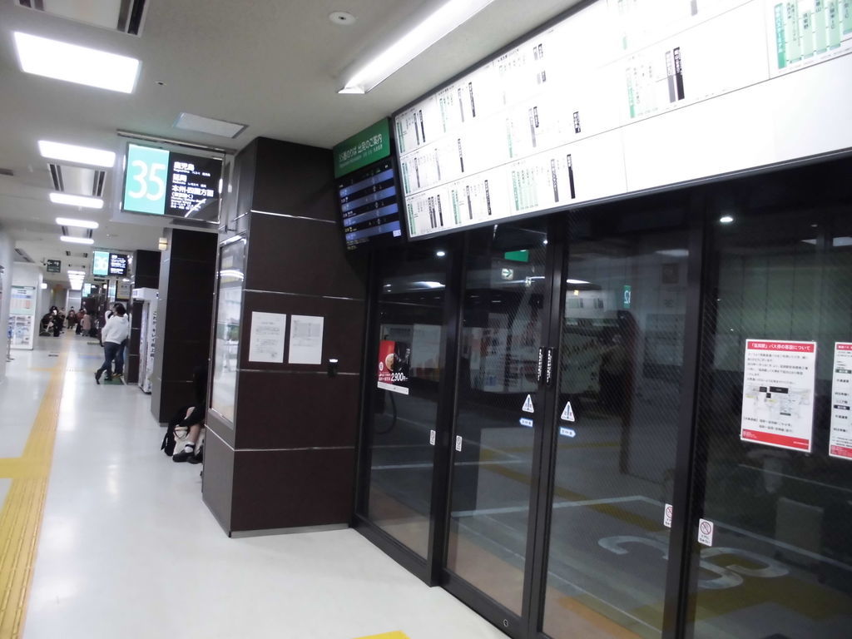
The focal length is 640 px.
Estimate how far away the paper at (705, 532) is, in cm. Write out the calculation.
Edges: (706, 519), (704, 545)
Actual span ≈ 10.0 cm
Apparent span = sqrt((706 - 704)^2 + (545 - 519)^2) = 26 px
Depth = focal length * actual span / apparent span = 640 * 10.0 / 26 = 246.2 cm
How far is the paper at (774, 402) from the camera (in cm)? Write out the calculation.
Edges: (781, 340), (776, 447)
Actual span ≈ 37.4 cm
Apparent span = sqrt((781 - 776)^2 + (447 - 340)^2) = 107 px
Depth = focal length * actual span / apparent span = 640 * 37.4 / 107 = 223.7 cm
